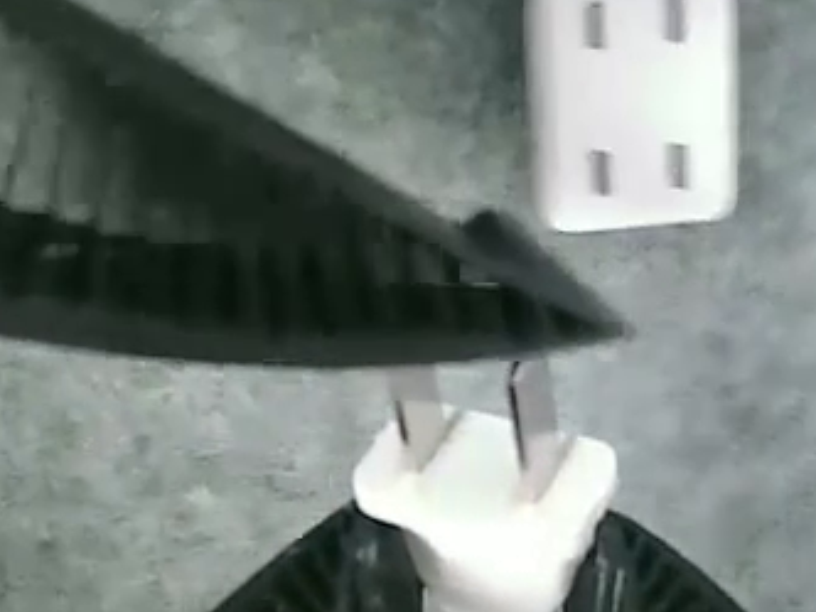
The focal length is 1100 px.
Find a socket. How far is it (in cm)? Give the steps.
Location: (630, 30)
Edges: (527, 36), (736, 30)
Apparent span = sqrt((736 - 527)^2 + (36 - 30)^2) = 209 px
Actual span: about 3.1 cm
Depth = focal length * actual span / apparent span = 1100 * 3.1 / 209 = 16.3 cm
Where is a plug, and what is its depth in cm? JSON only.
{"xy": [485, 512], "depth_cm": 11.2}
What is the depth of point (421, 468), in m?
0.118
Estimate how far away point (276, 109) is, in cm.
18.5
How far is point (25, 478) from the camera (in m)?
0.212
